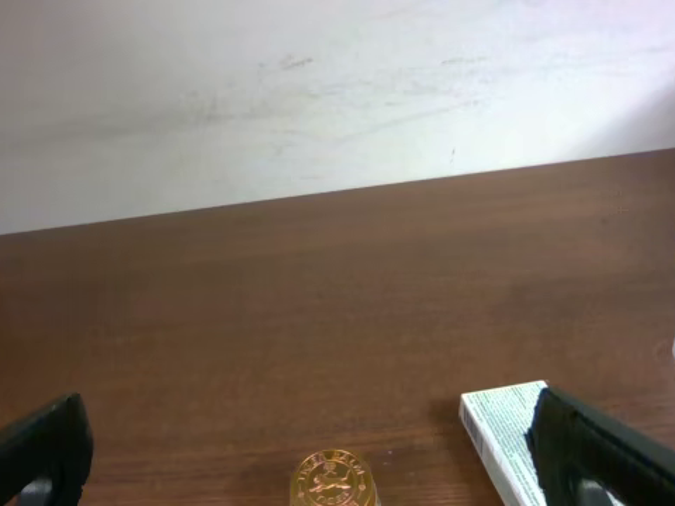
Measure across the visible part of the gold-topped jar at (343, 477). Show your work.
Real size: about 3.6 cm
Endpoints: (293, 477), (371, 477)
Size in the image = 371 - 293 = 78 px
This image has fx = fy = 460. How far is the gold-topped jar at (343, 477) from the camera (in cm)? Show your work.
Depth = focal length * real size / size in the image = 460 * 3.6 / 78 = 21.2 cm
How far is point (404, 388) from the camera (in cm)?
31.2
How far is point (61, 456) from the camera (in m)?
0.085
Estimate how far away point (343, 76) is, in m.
0.545
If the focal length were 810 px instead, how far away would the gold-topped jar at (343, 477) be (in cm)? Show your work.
Depth = focal length * real size / size in the image = 810 * 3.6 / 78 = 37.4 cm
